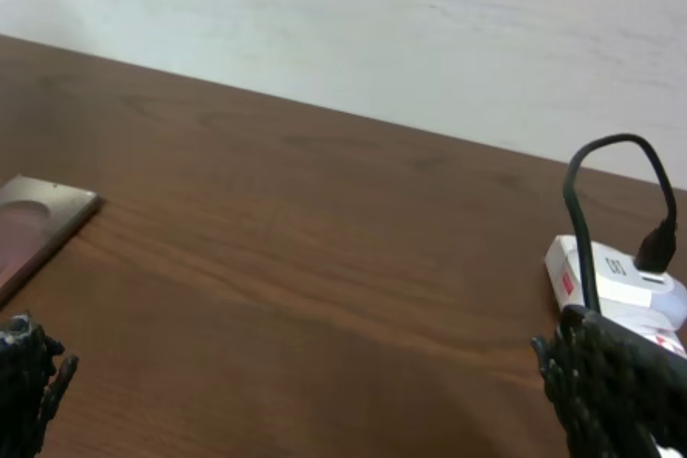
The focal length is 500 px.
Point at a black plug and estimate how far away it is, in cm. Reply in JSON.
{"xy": [658, 246], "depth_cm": 30.9}
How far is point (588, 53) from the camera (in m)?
0.515
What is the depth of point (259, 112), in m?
0.568
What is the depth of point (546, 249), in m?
0.407
